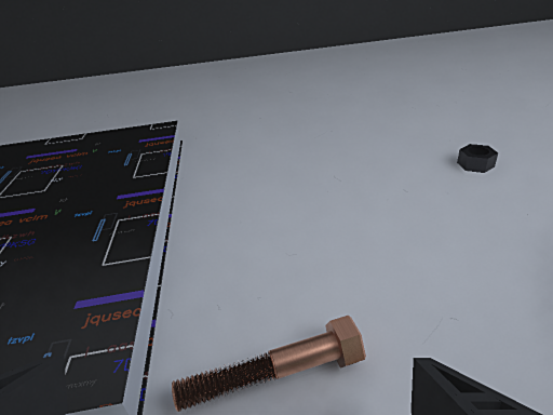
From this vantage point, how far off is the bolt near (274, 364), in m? The bolt near (274, 364) sits about 0.127m away.
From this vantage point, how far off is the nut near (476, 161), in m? The nut near (476, 161) sits about 0.235m away.
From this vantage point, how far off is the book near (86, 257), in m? The book near (86, 257) sits about 0.172m away.
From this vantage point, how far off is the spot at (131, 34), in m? The spot at (131, 34) sits about 0.539m away.
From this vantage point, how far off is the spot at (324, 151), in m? The spot at (324, 151) sits about 0.283m away.
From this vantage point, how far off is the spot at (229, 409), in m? The spot at (229, 409) sits about 0.127m away.
